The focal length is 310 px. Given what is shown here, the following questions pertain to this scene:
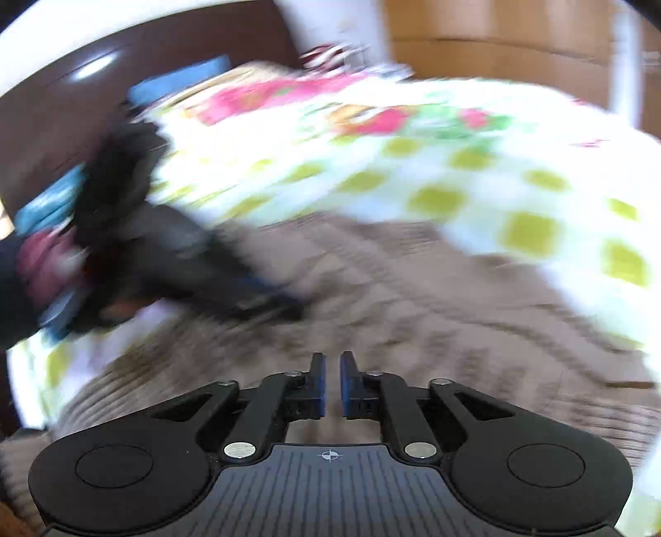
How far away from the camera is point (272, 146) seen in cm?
54.4

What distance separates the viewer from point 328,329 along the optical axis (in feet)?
0.741

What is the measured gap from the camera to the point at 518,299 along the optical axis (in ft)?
0.667

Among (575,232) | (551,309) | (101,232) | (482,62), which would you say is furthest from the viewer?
(482,62)

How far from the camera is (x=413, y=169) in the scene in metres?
0.371

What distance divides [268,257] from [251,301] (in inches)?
3.99

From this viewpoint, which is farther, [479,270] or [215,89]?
[215,89]

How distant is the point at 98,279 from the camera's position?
16.5 centimetres

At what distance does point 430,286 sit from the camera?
0.778 ft

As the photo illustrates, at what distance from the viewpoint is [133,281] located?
0.168 meters

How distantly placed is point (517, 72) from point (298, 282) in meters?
2.098

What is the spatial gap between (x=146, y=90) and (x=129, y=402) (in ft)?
3.611

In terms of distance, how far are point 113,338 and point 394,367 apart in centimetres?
27.5

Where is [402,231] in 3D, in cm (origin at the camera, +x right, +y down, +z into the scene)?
(6.7, -5.1, 28.5)

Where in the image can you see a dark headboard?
(82, 103)

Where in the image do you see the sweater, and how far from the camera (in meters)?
(413, 310), 0.225 meters

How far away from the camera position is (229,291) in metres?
0.188

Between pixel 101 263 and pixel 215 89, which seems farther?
pixel 215 89

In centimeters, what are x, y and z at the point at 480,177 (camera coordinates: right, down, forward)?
(18.0, -13.3, 32.8)
